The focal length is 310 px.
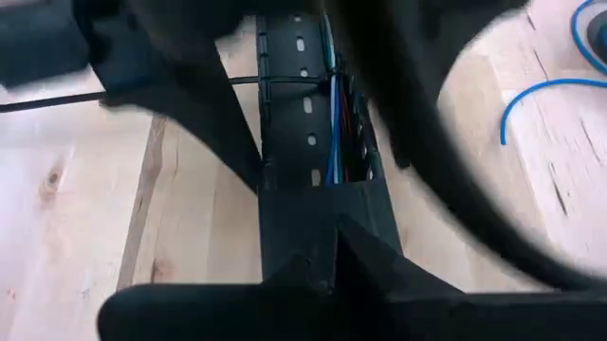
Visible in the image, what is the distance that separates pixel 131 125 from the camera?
16.4cm

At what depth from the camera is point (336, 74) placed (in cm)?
13.8

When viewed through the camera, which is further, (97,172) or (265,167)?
(97,172)

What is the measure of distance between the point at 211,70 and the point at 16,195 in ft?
0.414

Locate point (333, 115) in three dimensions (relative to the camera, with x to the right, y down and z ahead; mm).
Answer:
(12, -25, 133)

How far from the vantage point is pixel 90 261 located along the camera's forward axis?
0.457 feet

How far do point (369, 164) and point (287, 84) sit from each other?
0.171 feet

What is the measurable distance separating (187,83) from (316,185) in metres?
0.061

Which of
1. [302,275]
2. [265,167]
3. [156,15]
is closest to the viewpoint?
[302,275]

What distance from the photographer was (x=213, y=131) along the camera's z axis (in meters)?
0.119

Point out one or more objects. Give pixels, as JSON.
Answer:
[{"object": "loose blue wire", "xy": [545, 85]}]

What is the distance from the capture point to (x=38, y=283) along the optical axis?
0.449 feet

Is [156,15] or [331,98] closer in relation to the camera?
[156,15]

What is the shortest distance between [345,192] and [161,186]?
0.302 ft

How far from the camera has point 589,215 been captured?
137mm

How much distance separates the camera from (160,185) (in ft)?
0.492

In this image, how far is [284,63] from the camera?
142 mm

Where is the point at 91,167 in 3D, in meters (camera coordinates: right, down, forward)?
(-0.108, -0.002, 0.155)
